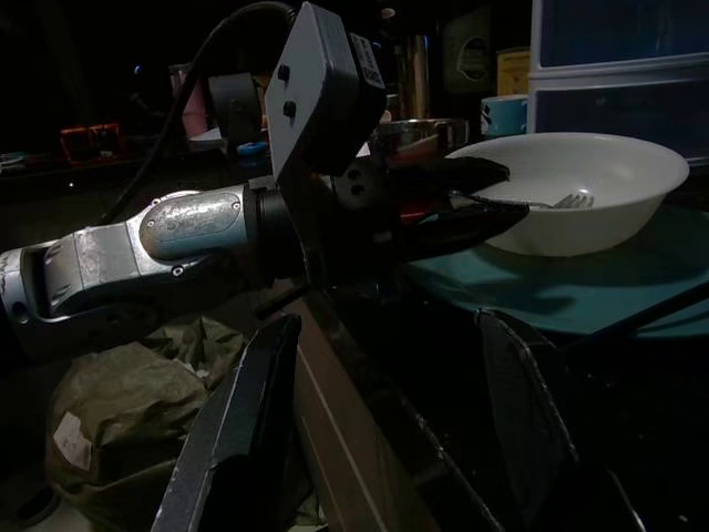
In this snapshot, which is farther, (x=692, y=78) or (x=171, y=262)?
(x=692, y=78)

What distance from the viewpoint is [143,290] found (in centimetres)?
20.8

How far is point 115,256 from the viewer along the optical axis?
206mm

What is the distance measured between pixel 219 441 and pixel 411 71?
2.553 feet

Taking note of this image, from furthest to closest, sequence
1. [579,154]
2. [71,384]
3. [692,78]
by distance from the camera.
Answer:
1. [71,384]
2. [692,78]
3. [579,154]

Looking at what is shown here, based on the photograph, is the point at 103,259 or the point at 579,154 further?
the point at 579,154

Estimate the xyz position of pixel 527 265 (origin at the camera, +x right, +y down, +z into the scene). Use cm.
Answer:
(10.8, 0.4, 27.7)

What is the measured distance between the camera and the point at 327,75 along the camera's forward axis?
0.429ft

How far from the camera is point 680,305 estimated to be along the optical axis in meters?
0.188

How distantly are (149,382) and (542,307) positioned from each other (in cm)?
93.8

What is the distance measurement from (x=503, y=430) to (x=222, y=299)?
6.65 inches

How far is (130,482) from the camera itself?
2.766 feet

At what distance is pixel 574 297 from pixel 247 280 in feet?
0.558

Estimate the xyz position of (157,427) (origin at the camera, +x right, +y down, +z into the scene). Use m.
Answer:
(-0.393, 0.336, 0.887)

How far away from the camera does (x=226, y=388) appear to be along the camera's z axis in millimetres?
79

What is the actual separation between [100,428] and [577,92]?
37.94 inches

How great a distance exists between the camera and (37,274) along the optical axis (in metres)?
0.207

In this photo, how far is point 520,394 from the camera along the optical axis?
0.084 meters

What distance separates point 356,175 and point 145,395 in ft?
2.929

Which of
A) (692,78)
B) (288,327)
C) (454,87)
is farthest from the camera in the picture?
(454,87)

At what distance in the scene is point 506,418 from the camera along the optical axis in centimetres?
8.8

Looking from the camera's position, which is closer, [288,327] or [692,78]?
[288,327]

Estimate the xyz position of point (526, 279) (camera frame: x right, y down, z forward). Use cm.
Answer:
(10.0, 1.2, 25.8)
